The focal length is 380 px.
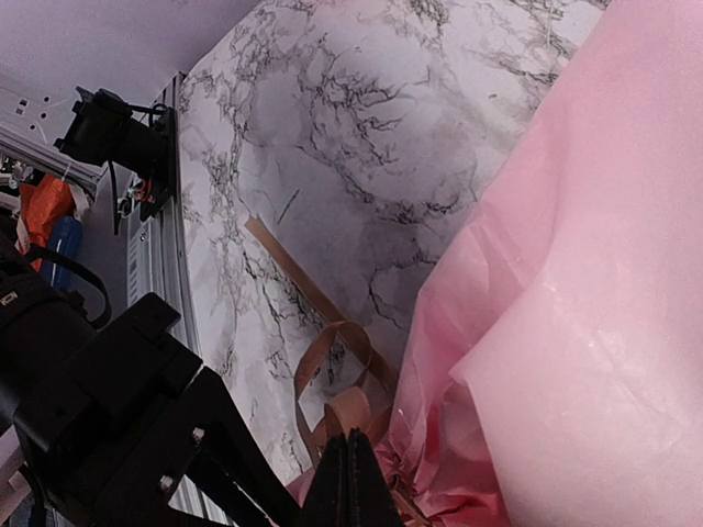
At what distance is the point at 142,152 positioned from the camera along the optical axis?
41.9cm

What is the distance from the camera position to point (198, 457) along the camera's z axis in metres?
0.131

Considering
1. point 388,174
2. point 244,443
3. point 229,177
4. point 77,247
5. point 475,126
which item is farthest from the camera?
point 77,247

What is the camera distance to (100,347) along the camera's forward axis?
3.44 inches

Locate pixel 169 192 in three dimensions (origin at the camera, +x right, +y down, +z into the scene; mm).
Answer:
(-197, -77, 398)

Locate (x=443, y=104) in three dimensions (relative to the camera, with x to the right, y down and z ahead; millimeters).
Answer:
(64, -98, 221)

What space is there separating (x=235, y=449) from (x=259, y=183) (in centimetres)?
22.7

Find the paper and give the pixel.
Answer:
(571, 276)

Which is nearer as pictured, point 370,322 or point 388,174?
point 370,322

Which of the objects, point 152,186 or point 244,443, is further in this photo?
point 152,186

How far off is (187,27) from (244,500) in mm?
658

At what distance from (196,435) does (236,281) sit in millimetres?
178

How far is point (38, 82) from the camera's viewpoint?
478mm

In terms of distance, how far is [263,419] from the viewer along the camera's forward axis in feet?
0.738

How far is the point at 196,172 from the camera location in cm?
38.3

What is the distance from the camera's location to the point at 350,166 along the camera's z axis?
9.82 inches

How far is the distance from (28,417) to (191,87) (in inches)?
21.55

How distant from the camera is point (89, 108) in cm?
33.2
